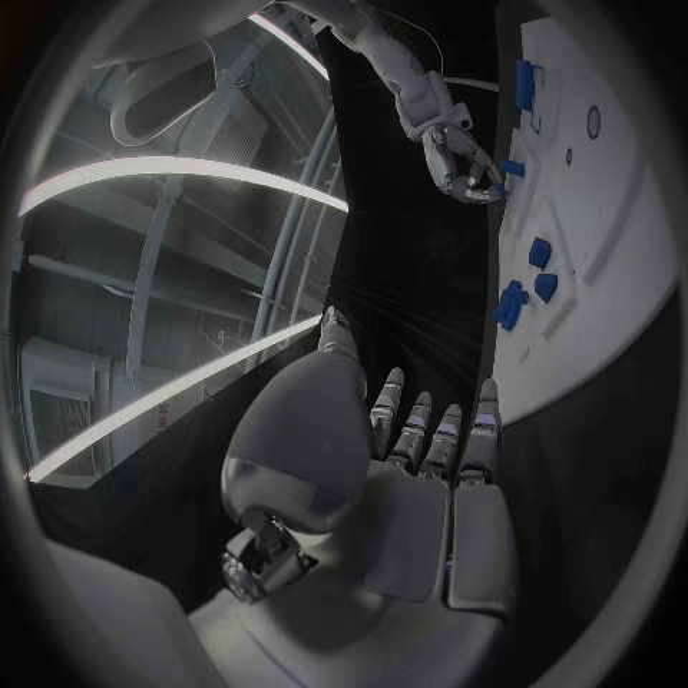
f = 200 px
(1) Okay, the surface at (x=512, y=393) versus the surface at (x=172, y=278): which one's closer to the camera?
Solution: surface at (x=512, y=393)
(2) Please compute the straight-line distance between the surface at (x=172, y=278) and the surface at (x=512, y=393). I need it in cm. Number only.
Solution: 241.9
